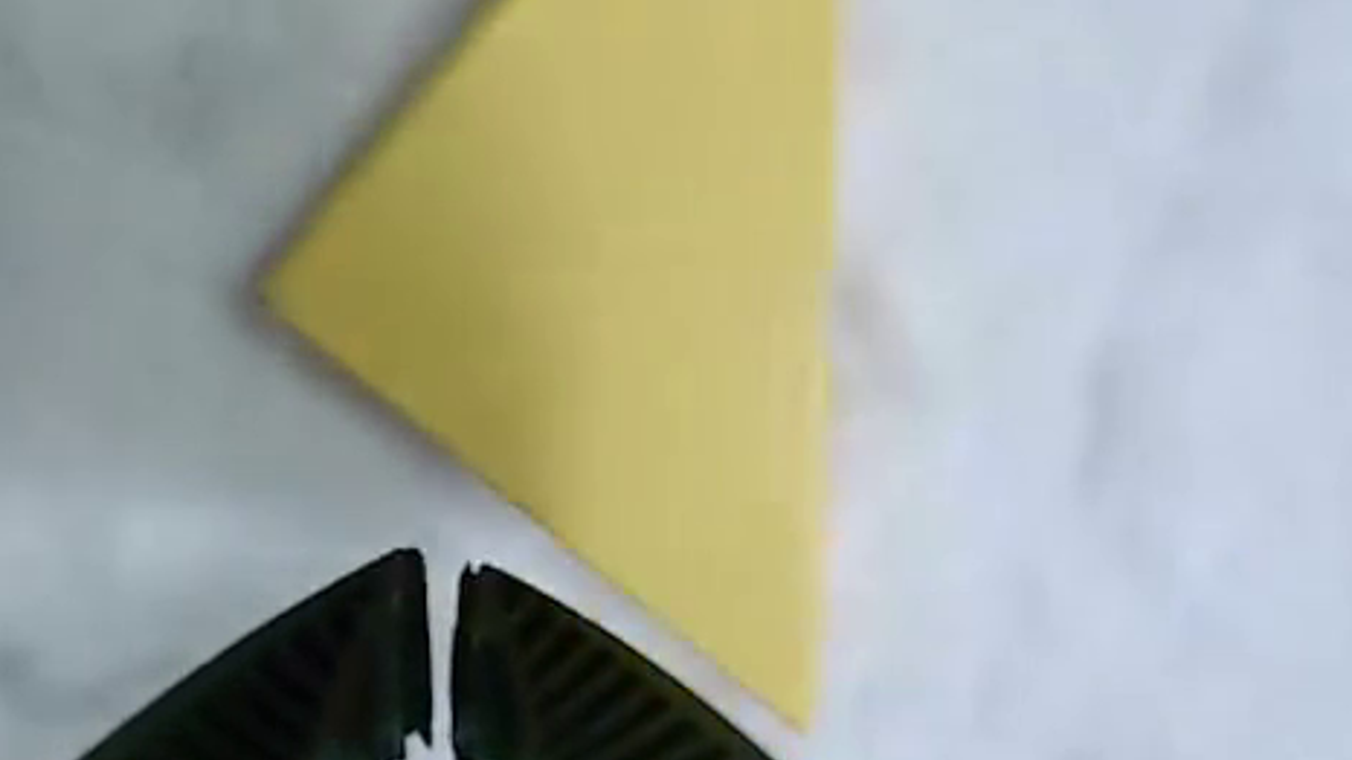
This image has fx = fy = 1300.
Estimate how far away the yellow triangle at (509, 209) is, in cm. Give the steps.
Real size ≈ 4.3 cm
Edge pixels: (328, 205), (827, 217)
Apparent size = √((827 - 328)² + (217 - 205)²) = 499 px
Depth = focal length · real size / apparent size = 1300 · 4.3 / 499 = 11.2 cm
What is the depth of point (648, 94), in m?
0.108
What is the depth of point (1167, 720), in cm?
13.5
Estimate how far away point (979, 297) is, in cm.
11.6
